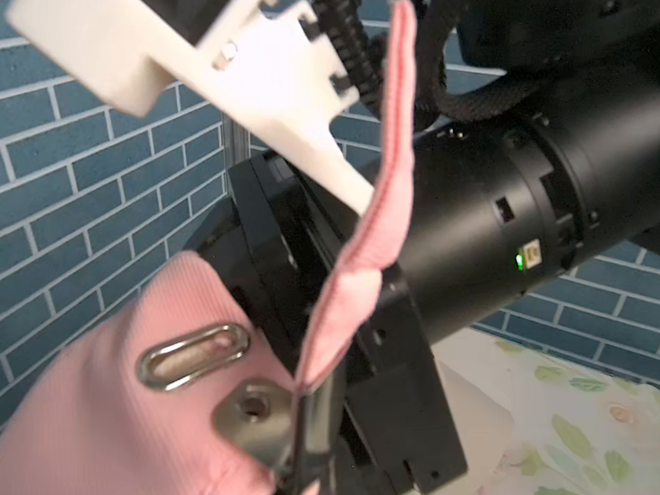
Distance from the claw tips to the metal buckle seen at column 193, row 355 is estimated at 0.031 m.
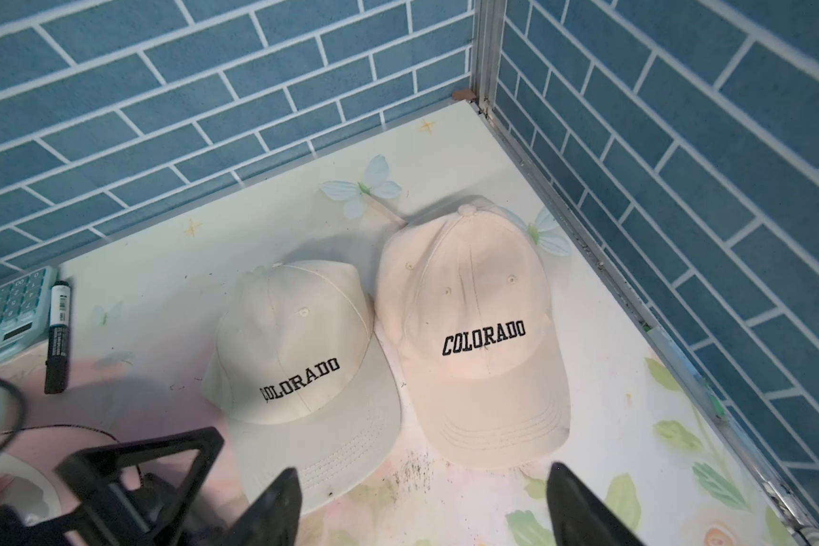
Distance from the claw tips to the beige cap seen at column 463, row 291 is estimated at 0.225 m.
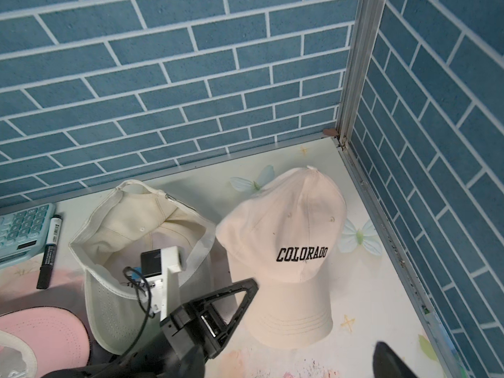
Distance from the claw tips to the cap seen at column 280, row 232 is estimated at 0.206 m.
